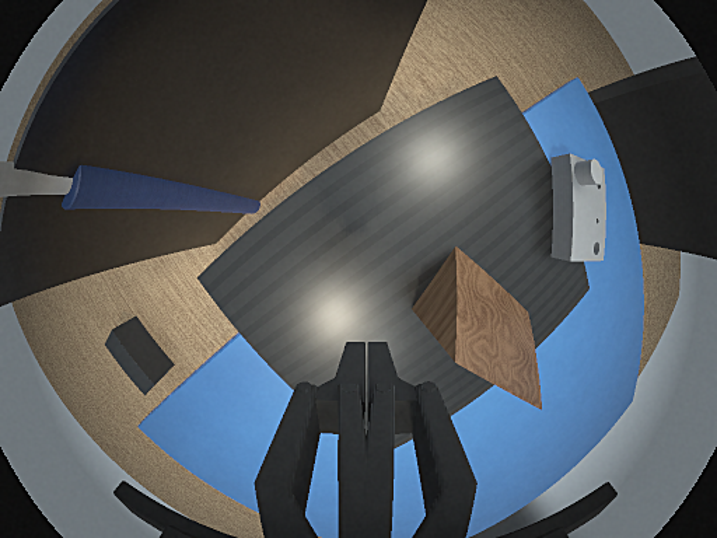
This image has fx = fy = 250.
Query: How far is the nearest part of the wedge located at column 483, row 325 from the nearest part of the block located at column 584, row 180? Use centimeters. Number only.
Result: 8
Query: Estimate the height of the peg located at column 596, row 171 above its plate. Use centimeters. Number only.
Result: 3
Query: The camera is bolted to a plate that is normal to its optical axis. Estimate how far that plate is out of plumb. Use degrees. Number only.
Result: 78
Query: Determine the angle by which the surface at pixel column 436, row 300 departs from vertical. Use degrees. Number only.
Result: 0
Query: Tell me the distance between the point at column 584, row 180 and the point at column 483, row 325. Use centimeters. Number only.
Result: 23
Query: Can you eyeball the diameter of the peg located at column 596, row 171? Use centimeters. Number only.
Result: 3
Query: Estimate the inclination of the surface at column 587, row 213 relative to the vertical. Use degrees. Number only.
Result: 90
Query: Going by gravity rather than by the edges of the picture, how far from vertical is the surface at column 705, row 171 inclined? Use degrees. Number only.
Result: 0
